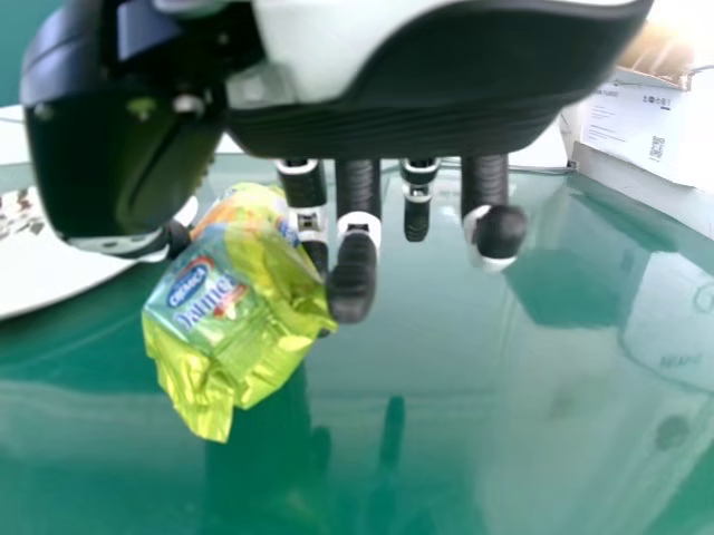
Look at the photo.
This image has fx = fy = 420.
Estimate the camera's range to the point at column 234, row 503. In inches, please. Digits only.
4.3
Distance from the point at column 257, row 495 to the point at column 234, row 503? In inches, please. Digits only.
0.3
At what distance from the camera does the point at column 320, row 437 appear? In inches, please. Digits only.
5.4
